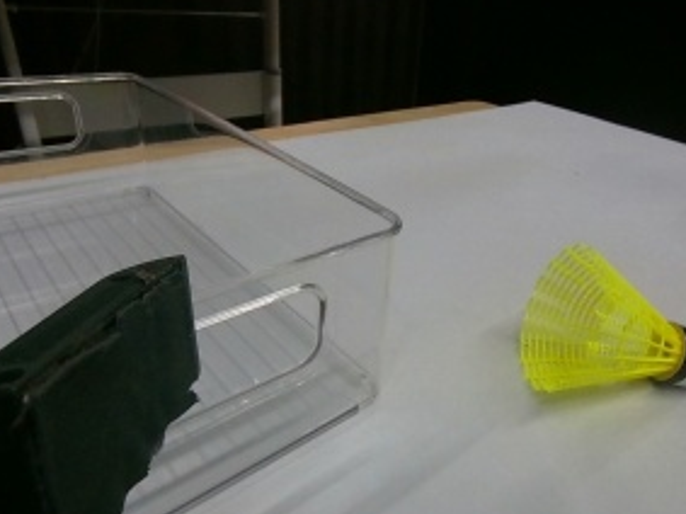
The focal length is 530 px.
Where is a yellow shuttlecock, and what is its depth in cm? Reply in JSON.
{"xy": [599, 338], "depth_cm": 22.7}
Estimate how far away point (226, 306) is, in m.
0.138
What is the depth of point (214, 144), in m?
0.269
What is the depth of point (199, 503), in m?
0.168
